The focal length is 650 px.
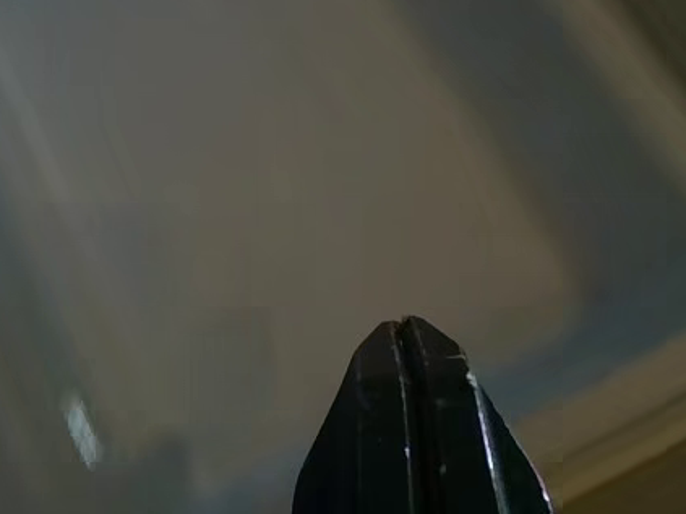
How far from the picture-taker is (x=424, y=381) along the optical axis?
2.99 inches

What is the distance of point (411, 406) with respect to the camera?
75 millimetres

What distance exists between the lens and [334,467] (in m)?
0.074

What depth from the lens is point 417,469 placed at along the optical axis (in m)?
0.073

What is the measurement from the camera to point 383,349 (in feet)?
0.278

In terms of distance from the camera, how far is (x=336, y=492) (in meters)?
0.072

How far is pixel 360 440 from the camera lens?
7.4 centimetres

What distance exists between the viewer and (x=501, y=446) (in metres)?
0.075

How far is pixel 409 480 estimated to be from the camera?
7.2 cm
